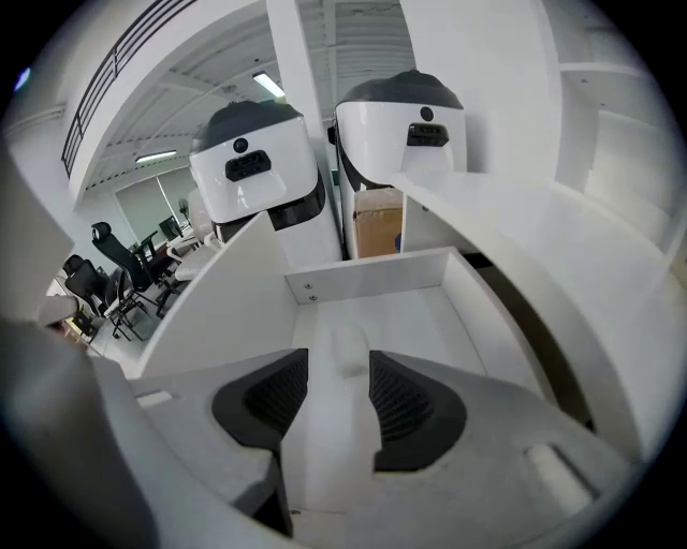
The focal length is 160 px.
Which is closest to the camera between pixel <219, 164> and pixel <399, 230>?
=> Pixel <399, 230>
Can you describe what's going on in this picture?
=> A gripper is reaching into an open white drawer that has a small pale object inside. Large white machines with dark tops stand behind it, next to a cardboard box. Office chairs and a window can be seen off to the left, under a high ceiling with lights.
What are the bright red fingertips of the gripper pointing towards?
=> The fingertips are black, not red.
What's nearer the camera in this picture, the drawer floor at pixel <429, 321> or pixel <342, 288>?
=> The drawer floor at pixel <429, 321>
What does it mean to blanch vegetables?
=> Boil them briefly, then cool them quickly in ice water.
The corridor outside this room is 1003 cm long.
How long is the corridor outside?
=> 1003 cm
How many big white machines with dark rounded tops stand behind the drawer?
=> There are two of them.
